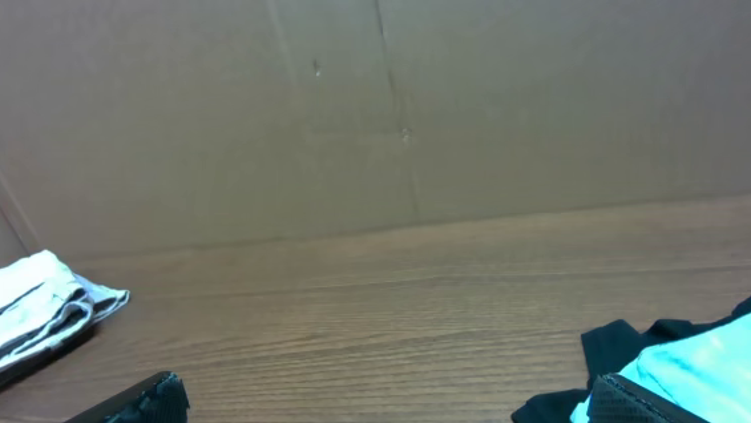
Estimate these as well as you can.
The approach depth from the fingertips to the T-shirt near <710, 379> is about 142 millimeters.
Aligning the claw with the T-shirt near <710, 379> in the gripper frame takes 208 millimeters right and 127 millimeters down.
